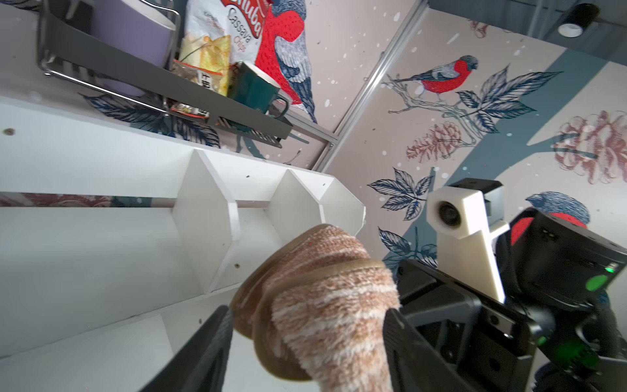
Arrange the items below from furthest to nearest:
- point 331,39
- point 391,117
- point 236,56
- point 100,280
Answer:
1. point 391,117
2. point 331,39
3. point 236,56
4. point 100,280

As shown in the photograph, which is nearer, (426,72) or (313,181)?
(313,181)

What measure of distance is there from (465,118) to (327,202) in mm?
489

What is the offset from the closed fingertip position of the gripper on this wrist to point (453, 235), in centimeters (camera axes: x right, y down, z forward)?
(9.9, -2.3, 5.6)

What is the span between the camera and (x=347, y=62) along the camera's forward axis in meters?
0.73

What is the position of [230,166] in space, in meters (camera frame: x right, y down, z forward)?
(-0.124, -0.037, 0.346)

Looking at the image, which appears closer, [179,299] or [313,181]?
[179,299]

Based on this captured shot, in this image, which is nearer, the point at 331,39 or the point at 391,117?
the point at 331,39

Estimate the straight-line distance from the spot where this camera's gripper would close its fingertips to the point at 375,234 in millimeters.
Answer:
774

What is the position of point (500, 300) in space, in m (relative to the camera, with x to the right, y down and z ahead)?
(0.133, 0.071, 0.153)

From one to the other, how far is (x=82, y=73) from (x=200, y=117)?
0.473 ft

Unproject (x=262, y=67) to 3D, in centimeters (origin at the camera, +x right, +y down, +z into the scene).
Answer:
(-12.4, -30.4, 57.6)

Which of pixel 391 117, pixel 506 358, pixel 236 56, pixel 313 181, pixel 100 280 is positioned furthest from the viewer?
pixel 391 117

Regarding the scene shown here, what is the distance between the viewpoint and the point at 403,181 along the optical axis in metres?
0.77

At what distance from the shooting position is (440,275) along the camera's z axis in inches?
7.06

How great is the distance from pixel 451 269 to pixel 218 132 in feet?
2.02

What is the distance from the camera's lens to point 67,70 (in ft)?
0.84

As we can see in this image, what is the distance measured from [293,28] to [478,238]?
0.61m

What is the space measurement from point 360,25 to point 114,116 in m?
0.69

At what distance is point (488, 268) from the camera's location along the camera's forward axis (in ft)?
0.49

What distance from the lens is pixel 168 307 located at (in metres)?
0.23

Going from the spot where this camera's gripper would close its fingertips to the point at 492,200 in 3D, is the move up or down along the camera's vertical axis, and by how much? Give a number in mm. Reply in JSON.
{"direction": "up", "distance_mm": 45}

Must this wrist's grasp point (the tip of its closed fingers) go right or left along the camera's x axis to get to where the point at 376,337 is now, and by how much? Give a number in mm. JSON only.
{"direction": "right", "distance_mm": 33}

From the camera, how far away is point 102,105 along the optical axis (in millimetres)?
425

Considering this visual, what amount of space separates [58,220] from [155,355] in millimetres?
296

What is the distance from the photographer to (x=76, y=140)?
210 millimetres

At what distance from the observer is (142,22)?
26.2 cm
